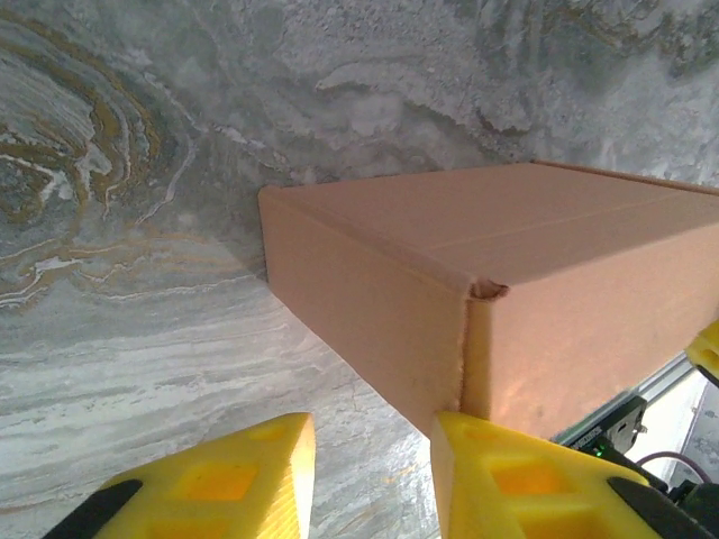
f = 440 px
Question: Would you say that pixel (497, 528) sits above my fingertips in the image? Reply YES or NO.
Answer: NO.

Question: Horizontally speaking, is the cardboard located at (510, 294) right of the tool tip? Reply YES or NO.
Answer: YES.

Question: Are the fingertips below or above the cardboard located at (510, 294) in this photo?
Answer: Below.

